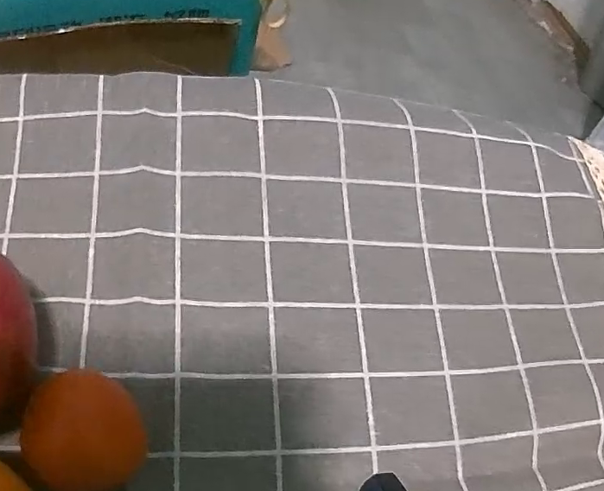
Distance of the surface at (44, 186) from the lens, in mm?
231 millimetres.
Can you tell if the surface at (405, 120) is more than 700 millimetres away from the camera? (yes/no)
No.
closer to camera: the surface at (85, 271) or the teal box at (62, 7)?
The surface at (85, 271).
